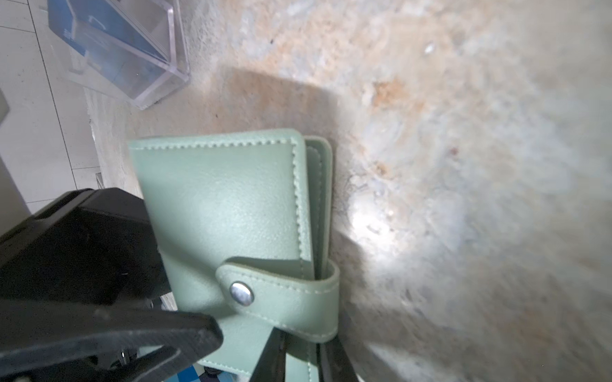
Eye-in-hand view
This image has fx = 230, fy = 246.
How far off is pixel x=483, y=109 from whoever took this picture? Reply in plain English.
From the viewpoint of this photo, pixel x=483, y=109 is 5.1 cm away.
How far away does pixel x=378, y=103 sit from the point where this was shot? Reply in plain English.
Along the camera's viewing axis, pixel x=378, y=103 is 6.6 cm out.
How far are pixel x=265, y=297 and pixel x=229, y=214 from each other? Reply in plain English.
The segment joining pixel x=265, y=297 and pixel x=229, y=214 has a length of 2.9 cm.
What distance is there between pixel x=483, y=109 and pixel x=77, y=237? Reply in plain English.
The vector from pixel x=483, y=109 to pixel x=77, y=237 has a length of 16.1 cm.
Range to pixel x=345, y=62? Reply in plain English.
The scene depth at pixel x=345, y=62 is 7.0 cm.
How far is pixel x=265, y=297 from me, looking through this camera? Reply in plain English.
Along the camera's viewing axis, pixel x=265, y=297 is 7.9 cm out.
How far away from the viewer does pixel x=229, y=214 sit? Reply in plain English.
Seen from the camera, pixel x=229, y=214 lies at a depth of 7.8 cm.
